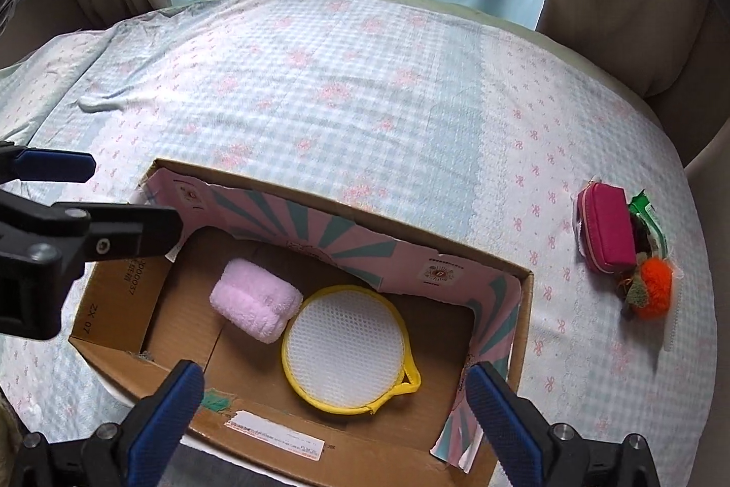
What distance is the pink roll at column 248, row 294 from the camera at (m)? It's about 0.240 m away.
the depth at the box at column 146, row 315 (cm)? I'd estimate 26.3 cm.
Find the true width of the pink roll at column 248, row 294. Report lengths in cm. 4.9 cm wide.
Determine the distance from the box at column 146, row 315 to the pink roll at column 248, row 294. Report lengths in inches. Around 4.6 in, point to point.
